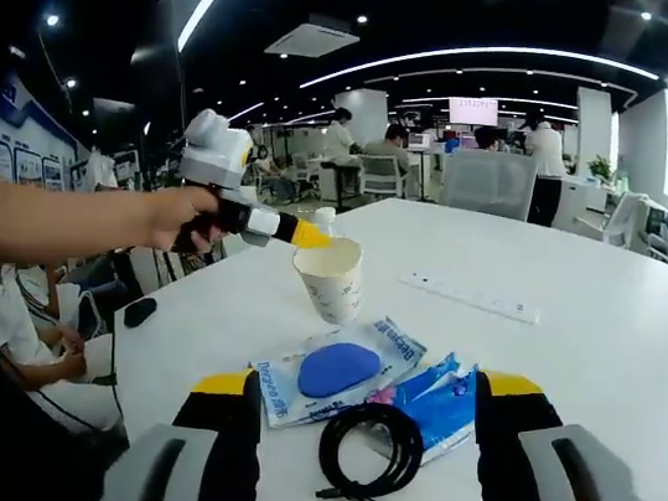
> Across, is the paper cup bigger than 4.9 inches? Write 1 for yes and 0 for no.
0
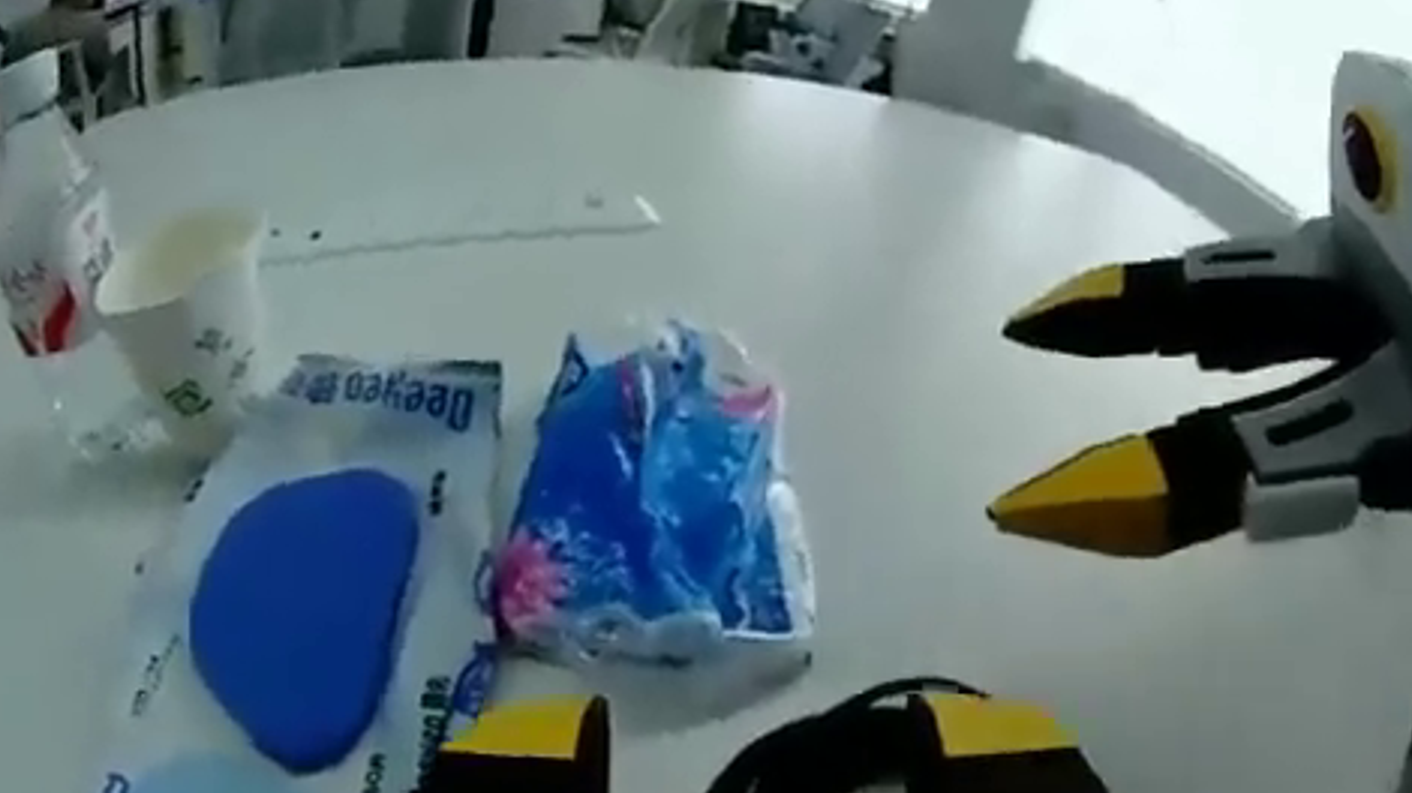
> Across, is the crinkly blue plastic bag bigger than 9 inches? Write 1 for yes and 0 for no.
0
